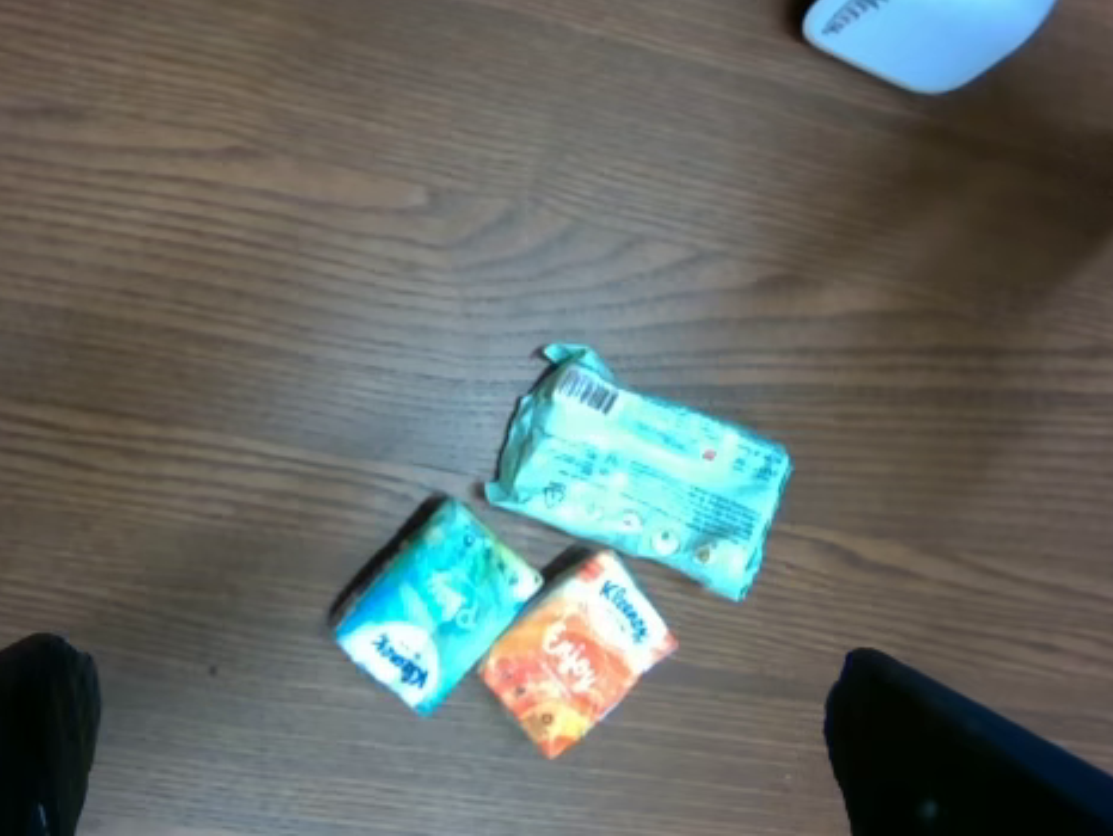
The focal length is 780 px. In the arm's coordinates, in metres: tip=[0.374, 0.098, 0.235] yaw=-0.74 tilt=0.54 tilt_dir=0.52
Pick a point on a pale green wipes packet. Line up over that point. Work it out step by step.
Pale green wipes packet: pixel (629, 469)
Going straight down, the gripper lands at: (349, 516)
Offset right in the picture ~ 0.116 m
Offset up in the picture ~ 0.022 m
Picture right, in the arm's axes = (cos(yaw), sin(yaw)) = (cos(-0.74), sin(-0.74)) = (0.738, -0.674)
Picture up, in the arm's axes = (-sin(yaw), cos(yaw)) = (0.674, 0.738)
Move = offset right * picture right + offset up * picture up = 0.116 * (0.738, -0.674) + 0.022 * (0.674, 0.738) = (0.100, -0.062) m
Goal = tip + move = (0.374, 0.098) + (0.100, -0.062) = (0.474, 0.036) m
Distance to move = sqrt(0.100**2 + (-0.062)**2) = 0.118 m
Already lined up (within 0.02 m)? 0.118 >= 0.02, so no
